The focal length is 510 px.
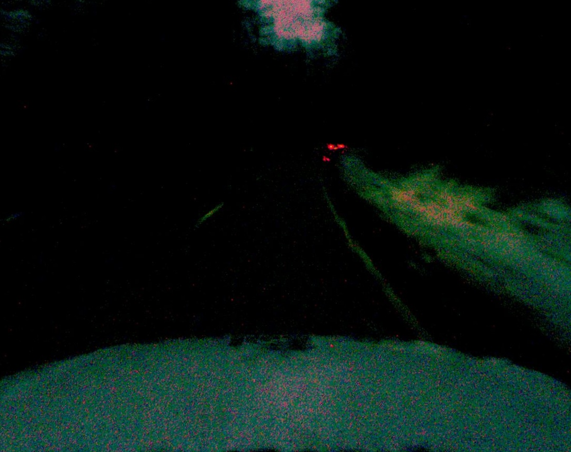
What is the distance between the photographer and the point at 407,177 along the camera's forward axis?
16463mm

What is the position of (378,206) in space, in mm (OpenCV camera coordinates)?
(2007, -461, 11291)

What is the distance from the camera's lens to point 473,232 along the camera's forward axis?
8.79 m

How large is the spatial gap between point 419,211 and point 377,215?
4.11 ft

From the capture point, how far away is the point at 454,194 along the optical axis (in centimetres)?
1149

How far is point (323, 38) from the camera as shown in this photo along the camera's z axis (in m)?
37.5

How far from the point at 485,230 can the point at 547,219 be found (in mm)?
1273

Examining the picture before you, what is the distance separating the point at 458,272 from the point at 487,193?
500cm

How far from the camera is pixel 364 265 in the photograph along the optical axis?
7071 millimetres

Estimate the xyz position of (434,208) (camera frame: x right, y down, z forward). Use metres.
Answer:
(3.16, -0.41, 11.17)

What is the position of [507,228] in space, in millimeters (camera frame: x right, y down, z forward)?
(3440, 10, 8256)

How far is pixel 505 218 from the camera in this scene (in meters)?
8.68

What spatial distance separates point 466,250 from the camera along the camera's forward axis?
7.10 metres

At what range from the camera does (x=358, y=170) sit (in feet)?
88.0

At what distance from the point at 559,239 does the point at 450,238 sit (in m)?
1.43

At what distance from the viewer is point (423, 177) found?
15.2 meters
